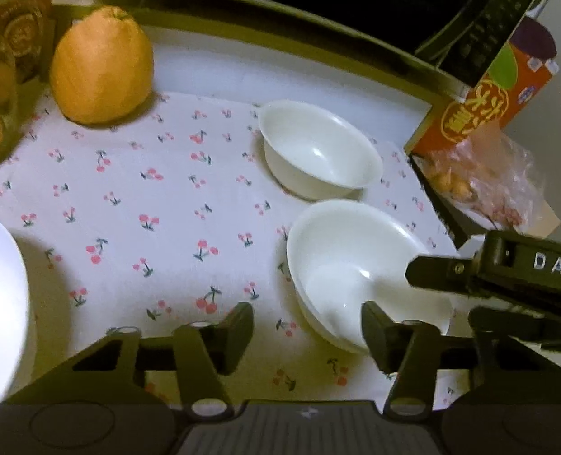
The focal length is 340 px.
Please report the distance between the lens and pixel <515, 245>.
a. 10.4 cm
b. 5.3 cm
a
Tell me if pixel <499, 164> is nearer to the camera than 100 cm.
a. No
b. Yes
b
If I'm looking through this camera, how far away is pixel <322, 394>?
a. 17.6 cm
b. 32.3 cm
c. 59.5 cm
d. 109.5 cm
a
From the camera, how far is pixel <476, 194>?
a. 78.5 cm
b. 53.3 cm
b
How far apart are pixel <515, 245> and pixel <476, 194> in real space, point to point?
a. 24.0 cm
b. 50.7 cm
b
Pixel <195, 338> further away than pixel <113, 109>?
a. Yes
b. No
b
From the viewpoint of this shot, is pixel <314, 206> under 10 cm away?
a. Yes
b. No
b
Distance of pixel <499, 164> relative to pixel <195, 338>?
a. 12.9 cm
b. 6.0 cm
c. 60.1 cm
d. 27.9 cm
c
